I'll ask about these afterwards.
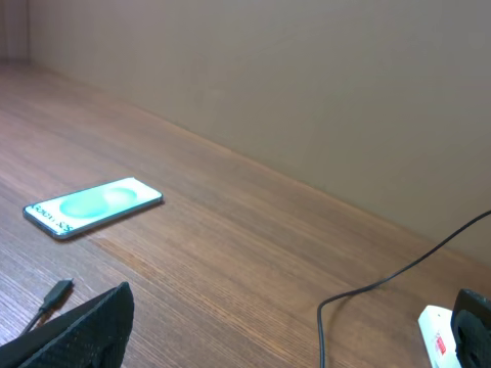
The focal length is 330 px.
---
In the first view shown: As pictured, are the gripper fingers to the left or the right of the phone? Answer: right
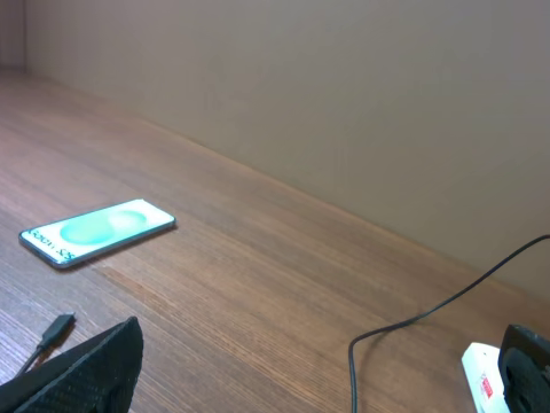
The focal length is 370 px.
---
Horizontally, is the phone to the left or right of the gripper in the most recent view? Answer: left
